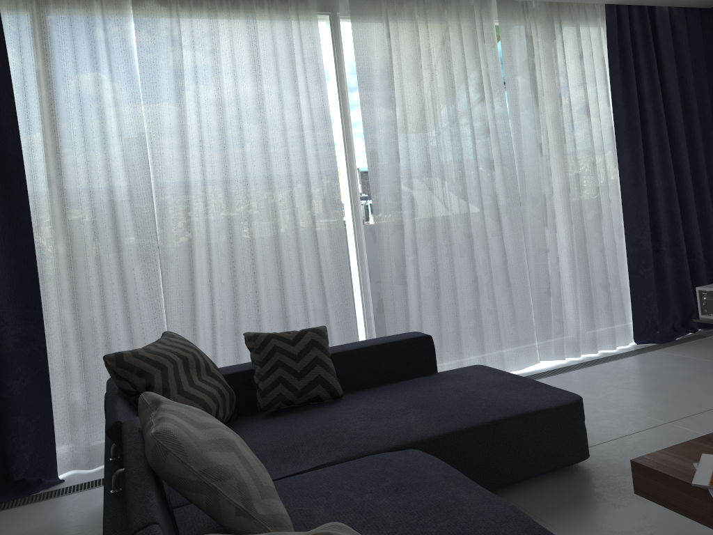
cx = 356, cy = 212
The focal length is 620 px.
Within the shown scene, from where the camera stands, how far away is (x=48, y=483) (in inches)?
119

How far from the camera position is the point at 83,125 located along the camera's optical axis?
10.8ft

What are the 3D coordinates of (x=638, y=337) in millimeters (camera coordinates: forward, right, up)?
(4617, 2114, -937)

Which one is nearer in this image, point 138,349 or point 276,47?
point 138,349

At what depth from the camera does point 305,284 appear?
3692 mm

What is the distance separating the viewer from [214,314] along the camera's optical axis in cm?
348

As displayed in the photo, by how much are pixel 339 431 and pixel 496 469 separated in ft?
2.07

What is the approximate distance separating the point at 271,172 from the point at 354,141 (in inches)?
27.6

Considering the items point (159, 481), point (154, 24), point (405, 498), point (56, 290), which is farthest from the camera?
point (154, 24)

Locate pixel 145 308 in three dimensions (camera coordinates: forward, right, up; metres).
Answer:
(3.37, -1.15, -0.53)

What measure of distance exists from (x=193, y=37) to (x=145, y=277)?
1.39 metres

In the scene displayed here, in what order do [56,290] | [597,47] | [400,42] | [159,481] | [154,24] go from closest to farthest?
1. [159,481]
2. [56,290]
3. [154,24]
4. [400,42]
5. [597,47]

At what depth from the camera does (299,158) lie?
3.73 meters

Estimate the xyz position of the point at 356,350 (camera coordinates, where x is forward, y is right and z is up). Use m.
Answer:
(3.11, 0.00, -0.70)

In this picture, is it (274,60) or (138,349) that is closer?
(138,349)

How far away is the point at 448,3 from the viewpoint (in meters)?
4.16

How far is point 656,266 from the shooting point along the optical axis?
473cm

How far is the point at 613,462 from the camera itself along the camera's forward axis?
8.55 ft

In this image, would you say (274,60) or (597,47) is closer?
(274,60)

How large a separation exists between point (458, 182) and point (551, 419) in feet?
6.17

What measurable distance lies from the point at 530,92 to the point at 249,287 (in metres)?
2.36

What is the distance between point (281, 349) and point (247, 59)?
1.76 metres

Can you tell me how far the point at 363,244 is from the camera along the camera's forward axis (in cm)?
395
